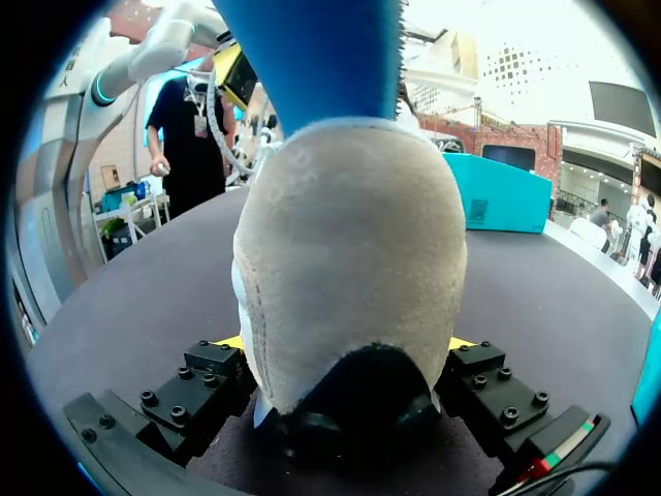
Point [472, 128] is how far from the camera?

around 192.0 inches

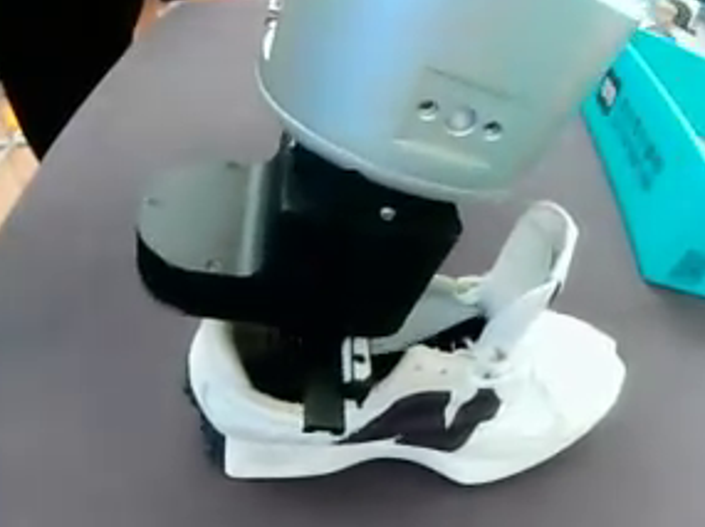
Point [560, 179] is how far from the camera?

around 21.6 inches

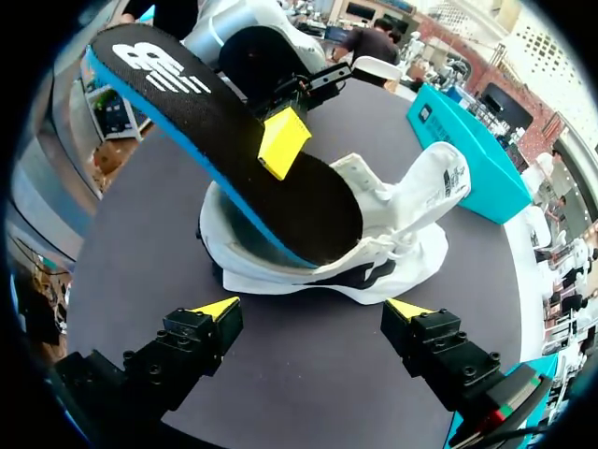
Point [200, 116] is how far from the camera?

around 2.5 inches

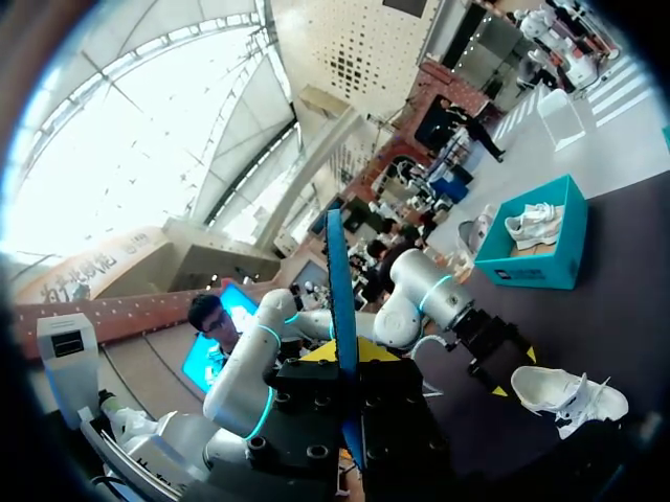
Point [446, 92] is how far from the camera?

around 180.6 inches

